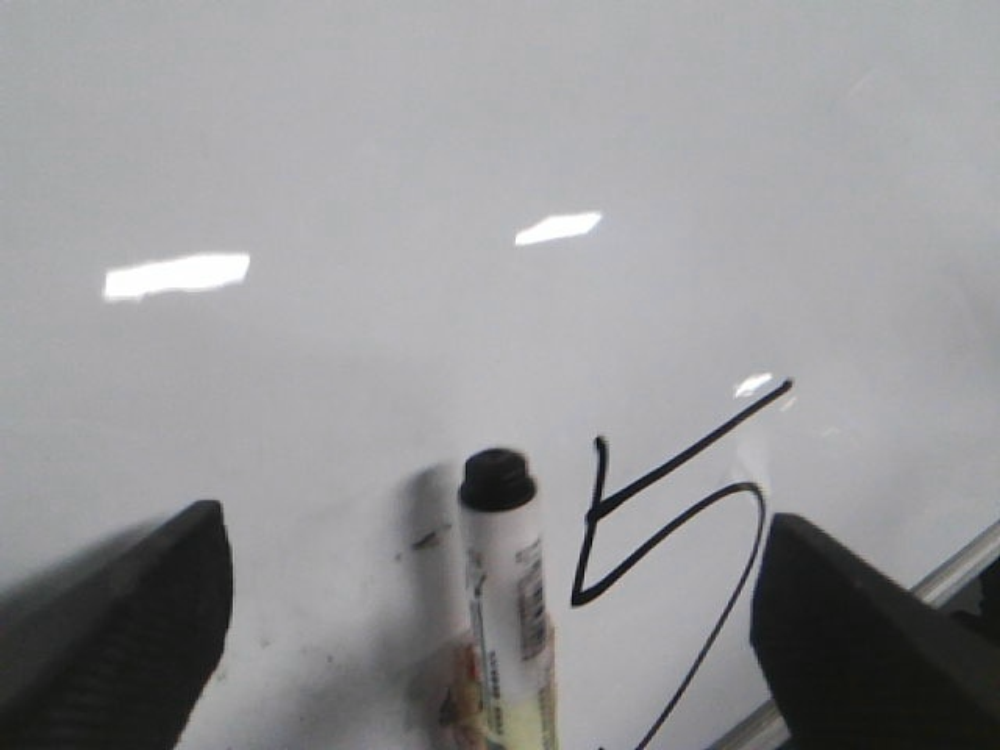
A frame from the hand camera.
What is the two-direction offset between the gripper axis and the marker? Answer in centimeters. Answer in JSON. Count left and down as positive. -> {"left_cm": -0.3, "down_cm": 3.6}
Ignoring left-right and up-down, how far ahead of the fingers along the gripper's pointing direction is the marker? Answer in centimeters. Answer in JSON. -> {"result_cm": 3.8}
